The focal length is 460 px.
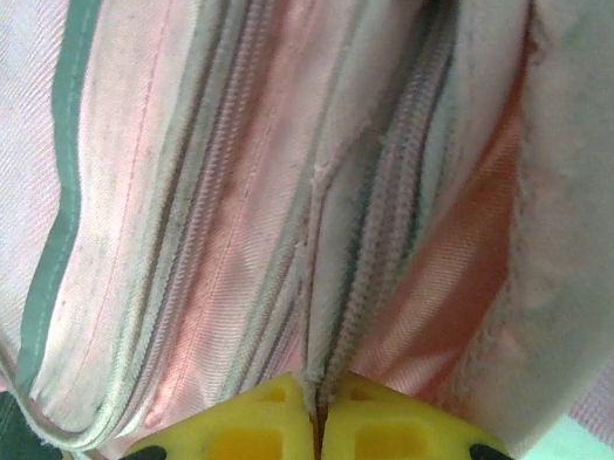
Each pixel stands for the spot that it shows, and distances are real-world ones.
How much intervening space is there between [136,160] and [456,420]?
0.097m

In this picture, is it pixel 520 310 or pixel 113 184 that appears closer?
pixel 520 310

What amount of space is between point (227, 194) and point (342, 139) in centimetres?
4.1

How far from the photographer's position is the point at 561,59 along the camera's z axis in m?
0.072

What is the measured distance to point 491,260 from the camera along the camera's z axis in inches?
3.74

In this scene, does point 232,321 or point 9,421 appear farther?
point 9,421

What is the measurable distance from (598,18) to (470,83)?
0.021 metres

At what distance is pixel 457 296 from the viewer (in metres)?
0.098

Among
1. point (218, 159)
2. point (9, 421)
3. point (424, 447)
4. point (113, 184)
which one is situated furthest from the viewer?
point (9, 421)

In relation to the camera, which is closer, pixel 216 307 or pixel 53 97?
pixel 216 307

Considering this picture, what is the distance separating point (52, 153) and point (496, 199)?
0.137 metres

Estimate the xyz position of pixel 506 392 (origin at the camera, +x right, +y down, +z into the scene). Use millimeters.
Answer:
(36, 30, 84)

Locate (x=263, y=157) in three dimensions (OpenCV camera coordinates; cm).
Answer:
(-1.0, -1.7, 10.5)

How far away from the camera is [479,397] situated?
0.086m

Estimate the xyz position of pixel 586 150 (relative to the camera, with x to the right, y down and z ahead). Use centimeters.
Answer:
(4.5, -1.3, 7.4)

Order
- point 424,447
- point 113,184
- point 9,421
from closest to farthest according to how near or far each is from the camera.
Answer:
1. point 424,447
2. point 113,184
3. point 9,421

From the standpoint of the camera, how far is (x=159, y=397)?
139 millimetres

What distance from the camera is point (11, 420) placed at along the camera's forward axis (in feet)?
1.041

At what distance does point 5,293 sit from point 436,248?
0.174m

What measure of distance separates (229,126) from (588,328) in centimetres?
8.1

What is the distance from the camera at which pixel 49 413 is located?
0.169 meters

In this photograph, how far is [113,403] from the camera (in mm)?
140

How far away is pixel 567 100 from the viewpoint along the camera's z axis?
7.3 centimetres
